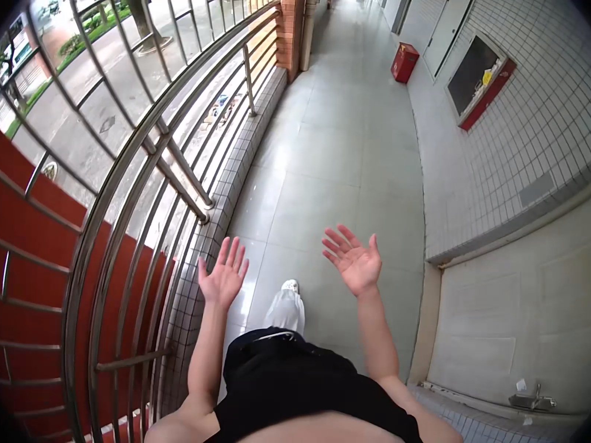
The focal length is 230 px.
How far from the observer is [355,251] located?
449mm

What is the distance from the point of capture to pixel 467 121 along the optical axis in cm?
107.3

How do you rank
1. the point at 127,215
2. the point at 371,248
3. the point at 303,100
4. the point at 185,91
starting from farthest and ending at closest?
the point at 303,100 > the point at 185,91 > the point at 127,215 > the point at 371,248

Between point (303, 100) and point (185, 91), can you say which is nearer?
point (185, 91)

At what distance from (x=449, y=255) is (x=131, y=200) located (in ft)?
5.883

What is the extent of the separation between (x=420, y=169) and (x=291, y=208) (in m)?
1.225

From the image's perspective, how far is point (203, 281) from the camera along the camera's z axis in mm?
439

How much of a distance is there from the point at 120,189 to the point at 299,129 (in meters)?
2.194

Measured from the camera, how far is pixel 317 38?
307.4 centimetres

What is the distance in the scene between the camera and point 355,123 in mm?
1986

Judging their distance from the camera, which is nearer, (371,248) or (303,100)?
(371,248)

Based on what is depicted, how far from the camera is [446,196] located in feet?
4.447

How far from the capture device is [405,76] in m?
2.200

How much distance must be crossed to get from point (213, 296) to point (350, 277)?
0.280 meters

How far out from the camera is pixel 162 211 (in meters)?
1.691

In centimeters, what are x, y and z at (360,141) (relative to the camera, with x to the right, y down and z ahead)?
(59.3, -73.1, 193.1)

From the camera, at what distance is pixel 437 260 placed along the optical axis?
141.5cm

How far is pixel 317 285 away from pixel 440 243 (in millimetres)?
923

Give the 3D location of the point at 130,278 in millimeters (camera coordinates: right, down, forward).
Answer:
(-661, 228, 713)

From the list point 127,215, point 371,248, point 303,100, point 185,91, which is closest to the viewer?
point 371,248

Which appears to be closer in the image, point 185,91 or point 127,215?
point 127,215

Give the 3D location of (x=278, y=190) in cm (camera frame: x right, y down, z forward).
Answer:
(-13.0, -24.2, 174.5)

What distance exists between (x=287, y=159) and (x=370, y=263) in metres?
1.549
